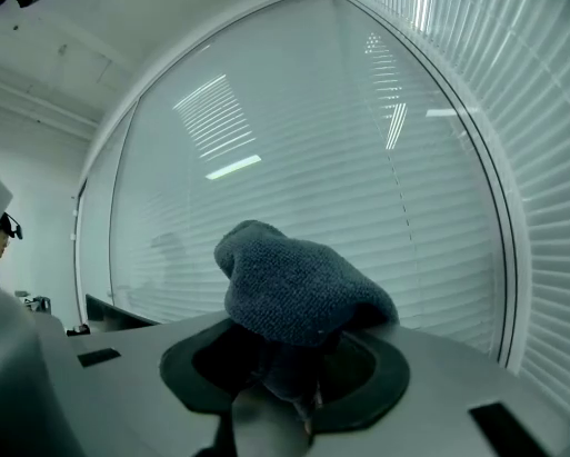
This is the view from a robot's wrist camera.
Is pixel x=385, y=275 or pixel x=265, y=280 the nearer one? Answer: Pixel x=265, y=280.
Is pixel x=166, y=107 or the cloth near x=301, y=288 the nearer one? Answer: The cloth near x=301, y=288.
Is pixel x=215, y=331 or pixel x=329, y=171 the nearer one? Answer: Pixel x=215, y=331.
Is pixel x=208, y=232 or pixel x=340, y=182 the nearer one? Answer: Pixel x=340, y=182.
